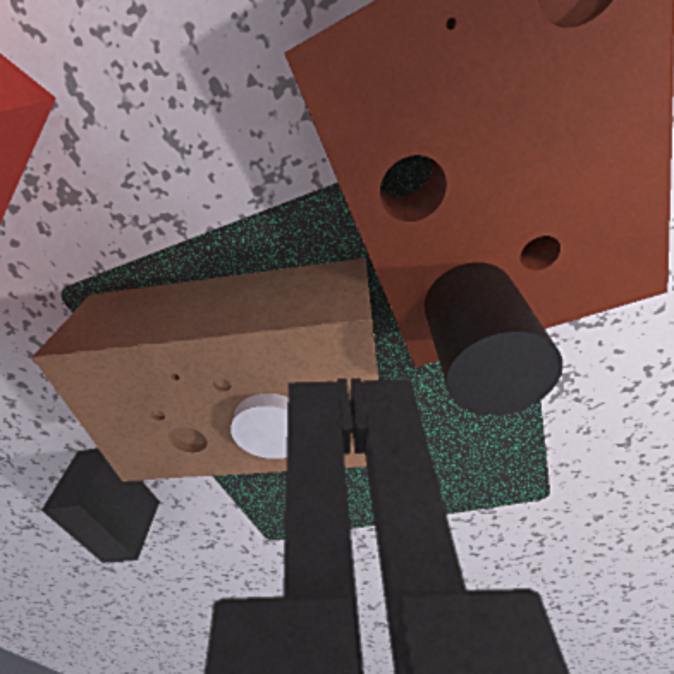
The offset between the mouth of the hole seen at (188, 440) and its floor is 0.007 metres.
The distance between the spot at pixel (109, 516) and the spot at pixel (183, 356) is 0.238 metres.
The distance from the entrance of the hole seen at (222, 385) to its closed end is 0.004 metres.
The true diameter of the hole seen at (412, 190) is 0.032 metres.
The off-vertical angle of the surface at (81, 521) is 89°.
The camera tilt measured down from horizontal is 54°.
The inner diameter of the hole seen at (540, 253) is 0.020 metres.
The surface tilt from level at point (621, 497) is 0°.
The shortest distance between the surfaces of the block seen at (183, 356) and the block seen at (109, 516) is 0.073 metres.
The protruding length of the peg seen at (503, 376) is 0.064 metres.
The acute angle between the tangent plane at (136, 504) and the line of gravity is 0°.
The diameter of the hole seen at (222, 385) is 0.010 metres.
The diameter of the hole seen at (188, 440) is 0.026 metres.
